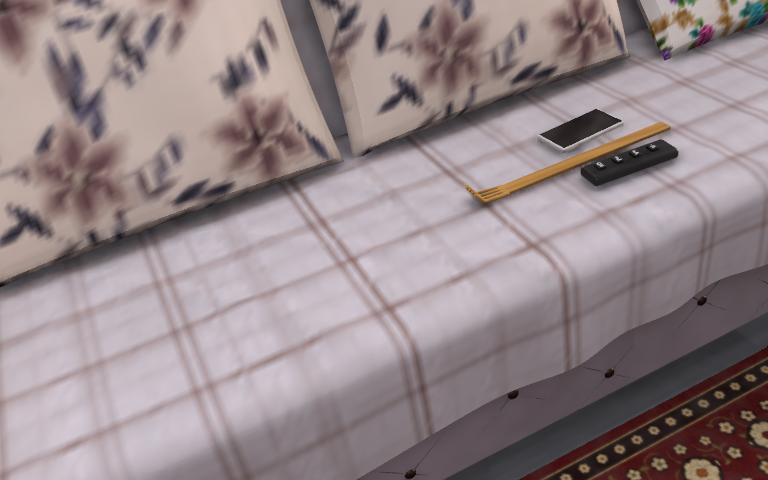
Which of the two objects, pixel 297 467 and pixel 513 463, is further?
pixel 513 463

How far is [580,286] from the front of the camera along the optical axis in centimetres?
109.6

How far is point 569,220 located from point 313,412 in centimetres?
50.4

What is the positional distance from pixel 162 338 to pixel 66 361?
5.56 inches

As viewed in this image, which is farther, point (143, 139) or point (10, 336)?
point (143, 139)

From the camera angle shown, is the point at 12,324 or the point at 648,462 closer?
the point at 12,324

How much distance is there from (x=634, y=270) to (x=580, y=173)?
211mm

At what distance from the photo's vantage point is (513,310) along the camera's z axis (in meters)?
1.058

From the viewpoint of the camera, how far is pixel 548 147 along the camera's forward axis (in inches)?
53.02

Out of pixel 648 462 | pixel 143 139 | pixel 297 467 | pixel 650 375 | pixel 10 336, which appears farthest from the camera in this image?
pixel 650 375

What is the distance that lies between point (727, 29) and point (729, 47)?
0.050m

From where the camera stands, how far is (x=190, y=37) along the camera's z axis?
1205 mm

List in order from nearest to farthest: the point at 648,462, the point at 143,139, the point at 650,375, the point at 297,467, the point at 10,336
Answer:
the point at 297,467 → the point at 10,336 → the point at 143,139 → the point at 648,462 → the point at 650,375

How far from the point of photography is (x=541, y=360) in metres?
1.140

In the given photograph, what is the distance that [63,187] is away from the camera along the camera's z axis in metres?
1.175

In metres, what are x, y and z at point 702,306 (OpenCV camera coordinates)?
(0.575, 0.120, 1.316)

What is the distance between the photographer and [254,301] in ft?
3.619

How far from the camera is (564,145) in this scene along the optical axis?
1.320 m

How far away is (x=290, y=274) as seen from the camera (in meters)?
1.153

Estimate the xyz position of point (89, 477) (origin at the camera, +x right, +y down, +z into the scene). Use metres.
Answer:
(-0.363, 0.293, 0.898)

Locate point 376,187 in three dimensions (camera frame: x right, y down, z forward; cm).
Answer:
(-1.4, -9.4, 131.2)

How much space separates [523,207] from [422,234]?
17.5 cm

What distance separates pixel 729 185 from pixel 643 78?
406 mm
